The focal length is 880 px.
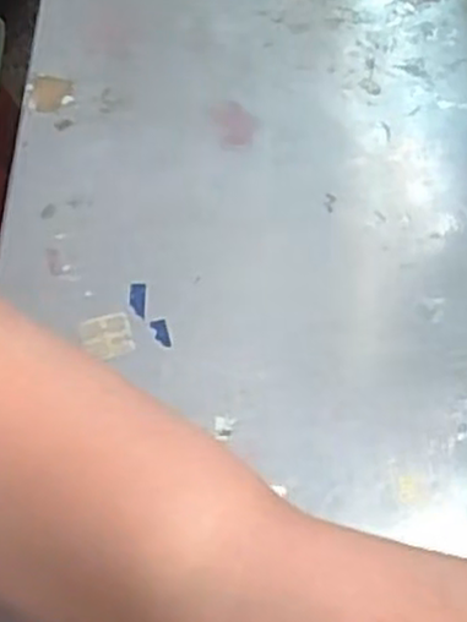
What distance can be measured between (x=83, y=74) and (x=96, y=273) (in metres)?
0.154

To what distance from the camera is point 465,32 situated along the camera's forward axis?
550 millimetres

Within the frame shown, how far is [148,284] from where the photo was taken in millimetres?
440

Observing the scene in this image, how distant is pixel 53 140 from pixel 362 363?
22.1cm

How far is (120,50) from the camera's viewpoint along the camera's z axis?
542 millimetres

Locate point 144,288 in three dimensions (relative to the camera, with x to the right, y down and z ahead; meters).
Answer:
(-0.044, -0.012, 0.438)

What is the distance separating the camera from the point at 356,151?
48.8 centimetres

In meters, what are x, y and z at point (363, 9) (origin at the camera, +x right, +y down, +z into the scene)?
(0.088, -0.203, 0.565)

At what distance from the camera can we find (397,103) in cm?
51.1

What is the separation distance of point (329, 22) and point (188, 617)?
0.442m

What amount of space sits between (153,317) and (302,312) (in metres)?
0.071

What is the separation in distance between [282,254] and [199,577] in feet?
0.848

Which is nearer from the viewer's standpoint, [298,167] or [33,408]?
[33,408]

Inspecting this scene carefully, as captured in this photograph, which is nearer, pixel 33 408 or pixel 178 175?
pixel 33 408

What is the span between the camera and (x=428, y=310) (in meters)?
0.430

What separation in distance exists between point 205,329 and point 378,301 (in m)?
0.085

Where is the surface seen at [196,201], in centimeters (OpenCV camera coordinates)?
(-2.0, -6.0, 47.0)

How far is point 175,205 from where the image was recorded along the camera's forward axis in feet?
1.535

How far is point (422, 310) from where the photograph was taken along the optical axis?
1.409 ft

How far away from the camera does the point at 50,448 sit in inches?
9.20
